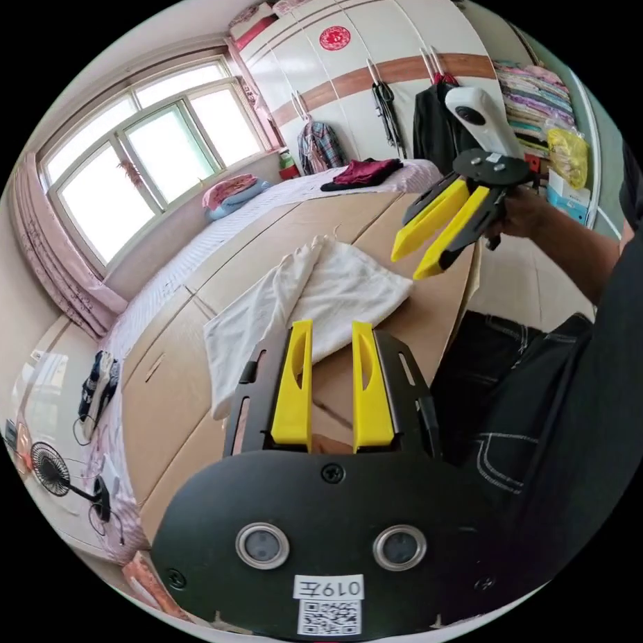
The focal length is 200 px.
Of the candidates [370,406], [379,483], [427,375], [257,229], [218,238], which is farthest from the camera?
[218,238]

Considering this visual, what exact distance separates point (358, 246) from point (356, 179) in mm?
673

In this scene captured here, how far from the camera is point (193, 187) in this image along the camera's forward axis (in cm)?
198.9

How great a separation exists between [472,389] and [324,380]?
232 mm

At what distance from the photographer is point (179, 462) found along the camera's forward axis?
29.1cm

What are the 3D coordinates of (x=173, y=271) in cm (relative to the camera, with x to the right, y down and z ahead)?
(-129.7, -43.6, 139.4)

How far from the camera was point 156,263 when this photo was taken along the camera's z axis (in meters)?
1.913

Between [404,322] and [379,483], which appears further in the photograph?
[404,322]

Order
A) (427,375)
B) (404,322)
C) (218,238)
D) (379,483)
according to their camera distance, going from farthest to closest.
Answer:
(218,238) > (404,322) > (427,375) > (379,483)

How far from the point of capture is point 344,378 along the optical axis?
289 mm

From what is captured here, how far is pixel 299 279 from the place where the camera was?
42.7 cm

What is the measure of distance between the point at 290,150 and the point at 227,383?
134.35 inches

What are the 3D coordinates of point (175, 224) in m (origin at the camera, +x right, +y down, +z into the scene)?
(-1.890, -1.250, 1.925)

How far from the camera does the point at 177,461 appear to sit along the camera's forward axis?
292 mm

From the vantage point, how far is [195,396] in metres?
0.389

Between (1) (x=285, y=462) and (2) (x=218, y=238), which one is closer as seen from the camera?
(1) (x=285, y=462)

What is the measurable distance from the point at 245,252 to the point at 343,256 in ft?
1.722

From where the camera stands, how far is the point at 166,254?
1.961 metres

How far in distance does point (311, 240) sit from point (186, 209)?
2493 millimetres

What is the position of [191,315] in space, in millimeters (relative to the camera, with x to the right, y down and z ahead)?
(-482, -21, 630)

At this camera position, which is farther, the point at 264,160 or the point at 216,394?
the point at 264,160

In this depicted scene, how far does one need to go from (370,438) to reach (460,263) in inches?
14.16

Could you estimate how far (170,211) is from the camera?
182.2 cm
